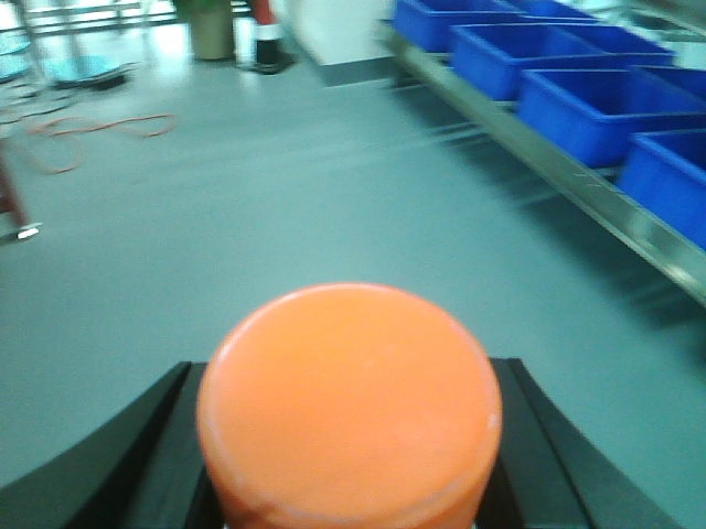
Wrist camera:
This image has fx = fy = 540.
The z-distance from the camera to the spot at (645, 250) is 138.6 cm.
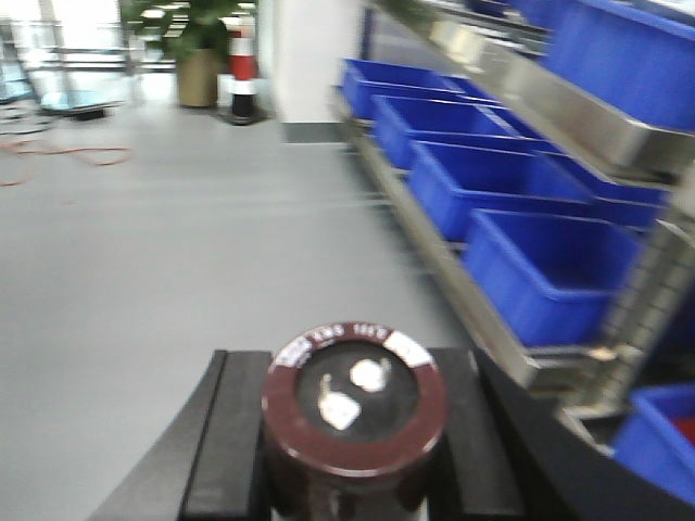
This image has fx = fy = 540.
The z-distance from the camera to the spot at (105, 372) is 143.5 cm.
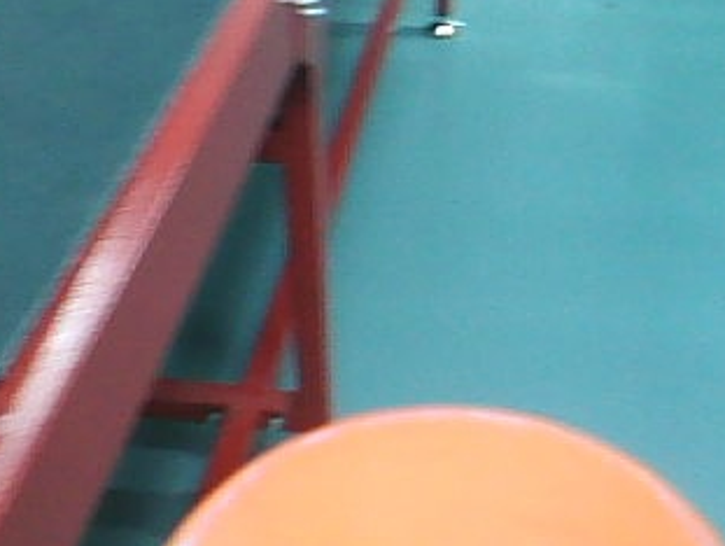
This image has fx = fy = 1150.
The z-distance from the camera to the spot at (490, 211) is 201.5 cm.
